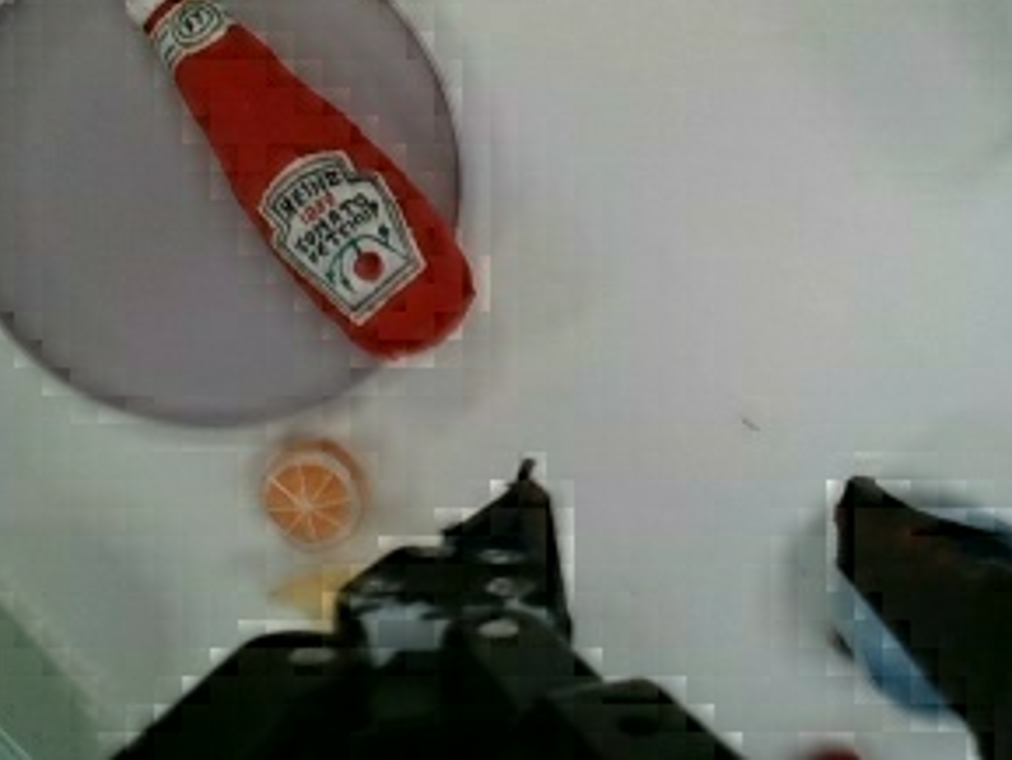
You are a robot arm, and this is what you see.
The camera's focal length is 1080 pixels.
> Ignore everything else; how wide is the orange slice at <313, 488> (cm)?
4.7 centimetres
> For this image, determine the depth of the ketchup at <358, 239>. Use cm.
47.1 centimetres
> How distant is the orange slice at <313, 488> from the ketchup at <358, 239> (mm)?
132 millimetres
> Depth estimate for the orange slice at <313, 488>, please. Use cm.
52.5 centimetres
